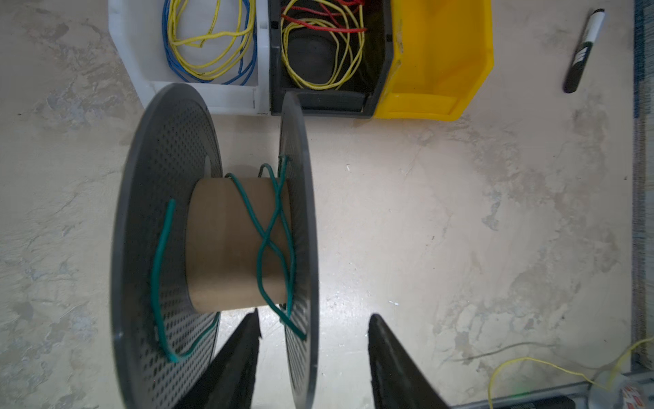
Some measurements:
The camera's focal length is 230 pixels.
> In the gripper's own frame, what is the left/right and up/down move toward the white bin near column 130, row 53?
Left: 15.0 cm, then up: 10.3 cm.
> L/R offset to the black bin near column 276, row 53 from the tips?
Left: 3.1 cm.
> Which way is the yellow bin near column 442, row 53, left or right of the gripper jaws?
Right.
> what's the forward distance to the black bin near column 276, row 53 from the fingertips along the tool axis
17.9 cm.
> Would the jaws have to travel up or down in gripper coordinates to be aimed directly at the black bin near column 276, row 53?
Up.
